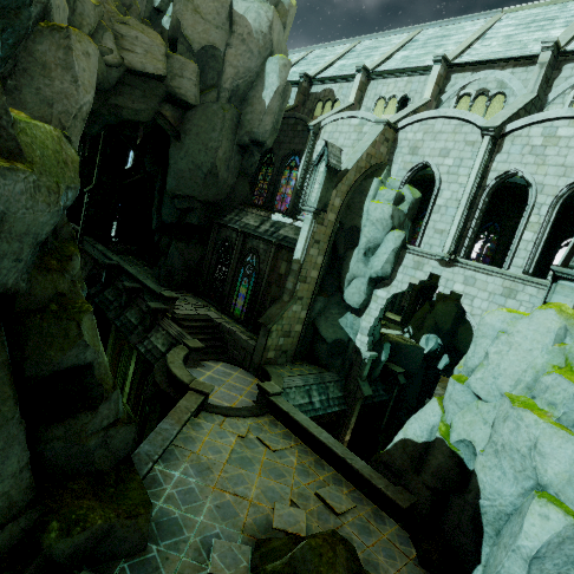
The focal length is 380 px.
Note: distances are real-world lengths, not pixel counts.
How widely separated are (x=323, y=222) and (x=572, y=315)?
39.2ft

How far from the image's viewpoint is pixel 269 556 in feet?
30.7

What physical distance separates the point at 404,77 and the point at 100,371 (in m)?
26.5

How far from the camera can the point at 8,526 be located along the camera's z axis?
7262mm

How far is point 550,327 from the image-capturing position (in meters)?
11.6

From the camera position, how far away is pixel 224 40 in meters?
24.1

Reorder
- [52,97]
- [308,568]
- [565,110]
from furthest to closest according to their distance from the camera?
[565,110] → [52,97] → [308,568]

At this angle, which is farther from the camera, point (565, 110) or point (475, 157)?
point (475, 157)

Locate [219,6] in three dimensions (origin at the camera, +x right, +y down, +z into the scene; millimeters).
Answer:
(-4381, -17911, 24160)

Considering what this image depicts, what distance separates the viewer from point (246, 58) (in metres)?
24.1

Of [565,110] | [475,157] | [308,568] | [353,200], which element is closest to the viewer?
[308,568]

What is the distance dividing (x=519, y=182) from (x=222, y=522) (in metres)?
30.6

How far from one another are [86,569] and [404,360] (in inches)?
1029

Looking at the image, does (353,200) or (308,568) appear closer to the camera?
(308,568)

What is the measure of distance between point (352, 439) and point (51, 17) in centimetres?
2779

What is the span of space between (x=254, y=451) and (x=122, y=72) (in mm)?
20775

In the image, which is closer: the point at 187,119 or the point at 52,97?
the point at 52,97

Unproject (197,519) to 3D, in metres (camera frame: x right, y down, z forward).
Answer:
(-2.51, 6.49, 10.42)

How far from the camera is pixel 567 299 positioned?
1207cm

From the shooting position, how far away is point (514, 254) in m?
17.5

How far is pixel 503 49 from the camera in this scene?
2282cm

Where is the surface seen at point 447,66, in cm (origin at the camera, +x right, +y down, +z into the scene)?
(987, -1365, 2398)

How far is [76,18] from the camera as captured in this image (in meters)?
15.7
